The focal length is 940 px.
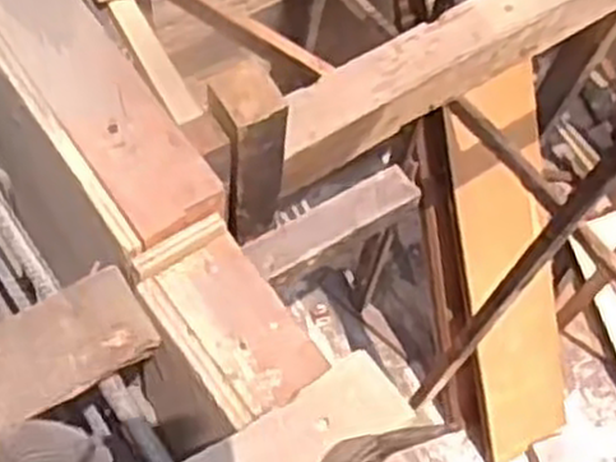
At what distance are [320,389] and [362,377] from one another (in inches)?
0.98

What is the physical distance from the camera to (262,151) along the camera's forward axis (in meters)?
0.84

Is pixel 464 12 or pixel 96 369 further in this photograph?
pixel 464 12

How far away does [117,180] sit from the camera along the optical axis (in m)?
0.54

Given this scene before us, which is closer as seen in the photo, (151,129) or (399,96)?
(151,129)

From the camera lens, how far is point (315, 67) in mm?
1196

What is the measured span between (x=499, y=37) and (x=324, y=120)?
0.28m

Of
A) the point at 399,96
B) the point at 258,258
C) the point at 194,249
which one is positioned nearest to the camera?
the point at 194,249

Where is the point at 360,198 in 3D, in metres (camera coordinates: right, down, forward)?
(0.057, -0.036, 1.041)

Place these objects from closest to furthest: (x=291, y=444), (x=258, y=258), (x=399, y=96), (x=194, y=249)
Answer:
(x=291, y=444), (x=194, y=249), (x=258, y=258), (x=399, y=96)

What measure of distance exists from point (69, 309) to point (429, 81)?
2.411ft

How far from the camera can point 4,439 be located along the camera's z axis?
0.33 metres

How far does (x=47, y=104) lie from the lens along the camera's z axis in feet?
1.84

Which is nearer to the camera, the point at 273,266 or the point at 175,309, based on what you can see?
the point at 175,309

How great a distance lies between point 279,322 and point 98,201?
12.6 centimetres

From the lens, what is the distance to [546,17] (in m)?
1.24

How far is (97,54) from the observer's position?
585 millimetres

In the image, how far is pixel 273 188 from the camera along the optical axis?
0.90 meters

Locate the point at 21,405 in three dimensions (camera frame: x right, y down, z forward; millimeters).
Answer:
(-156, 95, 500)

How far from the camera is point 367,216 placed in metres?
1.03

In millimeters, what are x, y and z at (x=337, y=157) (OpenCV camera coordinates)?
(34, -87, 1124)

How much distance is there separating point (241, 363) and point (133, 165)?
0.446 feet

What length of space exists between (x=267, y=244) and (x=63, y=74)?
44.8 centimetres
